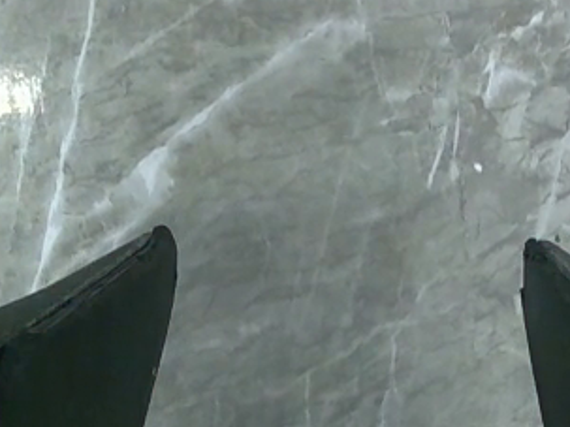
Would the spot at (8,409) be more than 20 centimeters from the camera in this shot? nope
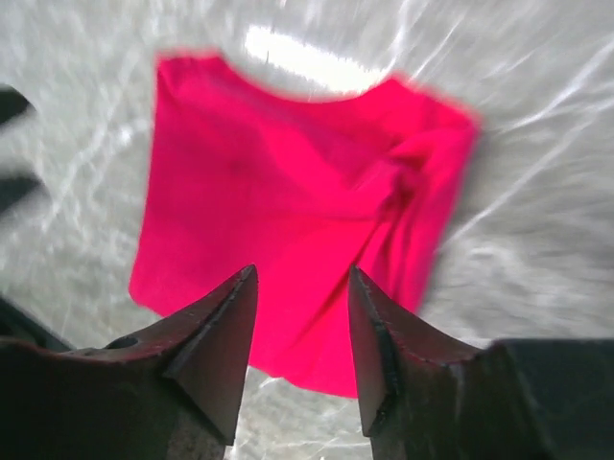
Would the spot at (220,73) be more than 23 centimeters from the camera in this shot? yep
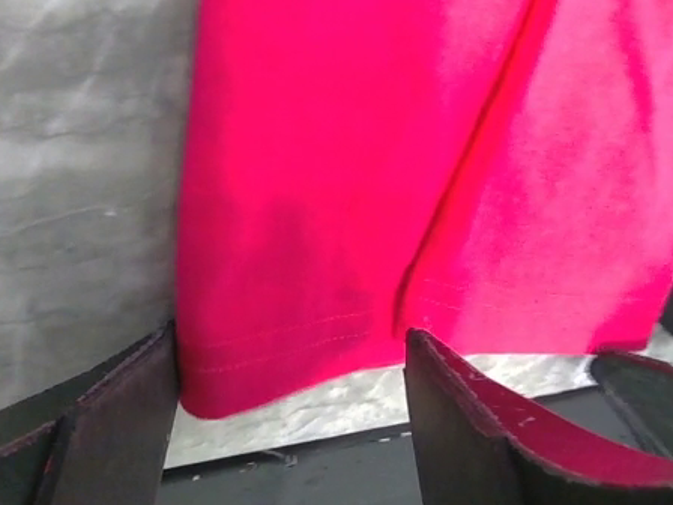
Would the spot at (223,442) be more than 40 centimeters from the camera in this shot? nope
